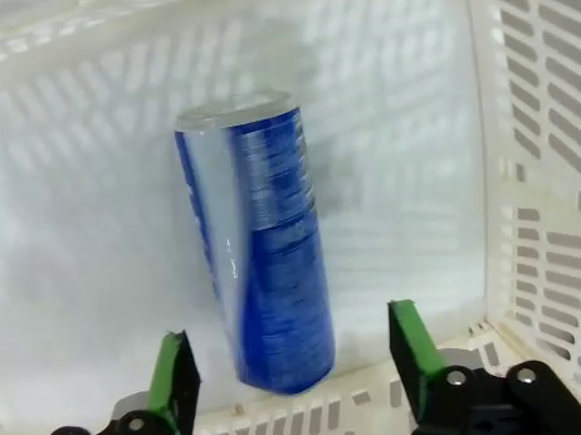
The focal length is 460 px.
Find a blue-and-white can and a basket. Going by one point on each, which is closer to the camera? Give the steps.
Blue-and-white can: at (240, 145), depth ~ 16.5 cm
Basket: at (469, 33), depth ~ 21.4 cm
Depths: 16.5 < 21.4
Closer to the camera: blue-and-white can
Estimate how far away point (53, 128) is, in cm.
19.7
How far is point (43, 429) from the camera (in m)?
0.253
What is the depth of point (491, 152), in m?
0.232
